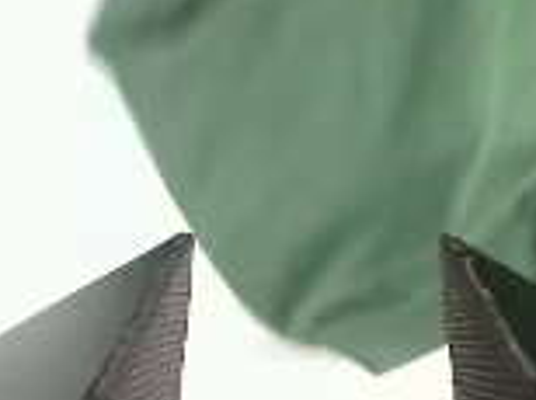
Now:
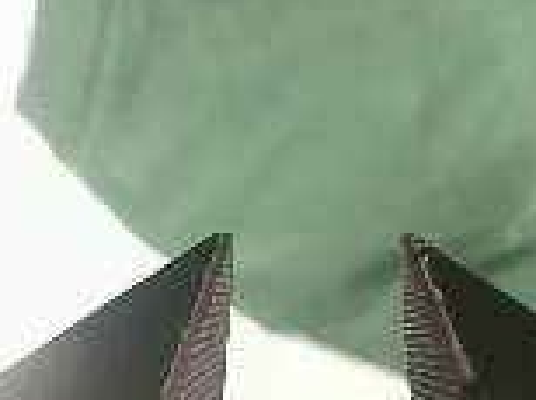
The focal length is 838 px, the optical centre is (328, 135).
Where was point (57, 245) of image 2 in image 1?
[20, 187]
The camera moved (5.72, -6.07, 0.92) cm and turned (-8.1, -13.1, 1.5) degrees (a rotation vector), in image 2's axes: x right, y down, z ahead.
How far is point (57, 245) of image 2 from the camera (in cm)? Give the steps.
Match in image 1: (20, 187)
Lens distortion: small
Corrected for the turn = (20, 187) rotated by (8.1, 13.1, -1.5) degrees = (224, 73)
Parallax in y = 73 − 245 = -172 px
Pixels from centre = 73 − 135 = -62 px
Depth = (focal length × move down − pixels from centre × move ahead) / parallax = (838 × (-6.07) − (-62) × 0.92) / (-172) = (-5086.66 − (-57.04)) / (-172) = -5029.62 / (-172) = 29.2 cm
